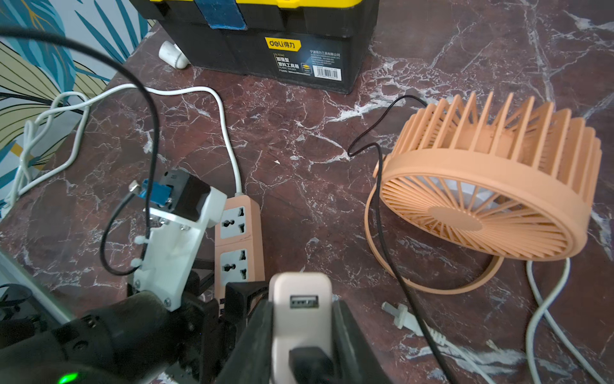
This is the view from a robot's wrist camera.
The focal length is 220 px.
Distance of point column 365, row 143 relative to the pale-pink USB adapter at column 299, row 286 in meters? Answer in JSON.
Answer:
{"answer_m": 0.248}
What's the spatial distance between point column 333, row 348 and point column 429, row 319 in meters? Answer in JSON.
Answer:
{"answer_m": 0.196}
Is point column 429, row 319 further away from the camera than point column 333, row 348? Answer in JSON.
Answer:
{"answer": true}
what is distance between point column 546, row 138 and point column 167, row 234
(Unit: meters) Answer in JSON.
Answer:
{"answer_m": 0.271}
What's the depth of point column 454, row 324 in this frame in meters? Answer in JSON.
Answer:
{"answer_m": 0.213}
Is it the pale-pink USB adapter at column 299, row 286 or point column 365, row 143 that's farther from the camera? Answer in JSON.
Answer:
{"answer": "point column 365, row 143"}
Distance, point column 454, row 324 to point column 91, row 94 in meters? Answer in JSON.
Answer:
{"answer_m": 0.792}
